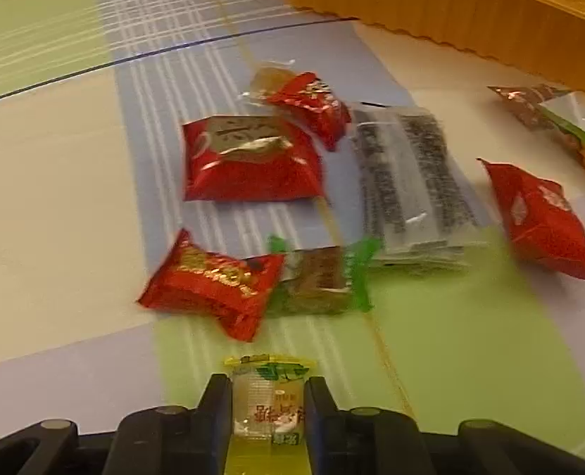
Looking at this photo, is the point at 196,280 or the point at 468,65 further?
the point at 468,65

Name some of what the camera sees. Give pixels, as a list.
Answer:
- small yellow-ended clear candy wrapper [268, 414]

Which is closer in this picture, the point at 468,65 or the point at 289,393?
the point at 289,393

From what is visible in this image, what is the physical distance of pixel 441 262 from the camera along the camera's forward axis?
0.199 metres

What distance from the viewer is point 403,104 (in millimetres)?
268

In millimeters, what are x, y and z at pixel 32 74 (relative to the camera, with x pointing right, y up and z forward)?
(-158, 102, 285)

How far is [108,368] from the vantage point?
17.8 centimetres

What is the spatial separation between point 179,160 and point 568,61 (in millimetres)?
229

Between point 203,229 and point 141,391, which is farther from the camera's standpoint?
point 203,229

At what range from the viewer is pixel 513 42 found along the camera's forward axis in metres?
0.276

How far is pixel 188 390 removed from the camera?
175 mm

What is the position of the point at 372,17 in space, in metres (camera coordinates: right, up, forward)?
(0.050, 0.138, 0.307)

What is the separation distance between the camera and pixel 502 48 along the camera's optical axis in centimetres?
28.5

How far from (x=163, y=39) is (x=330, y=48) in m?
0.102

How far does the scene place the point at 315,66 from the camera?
0.941ft

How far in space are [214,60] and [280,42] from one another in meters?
0.042

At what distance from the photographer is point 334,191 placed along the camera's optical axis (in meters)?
0.231

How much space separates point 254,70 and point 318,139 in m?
0.066
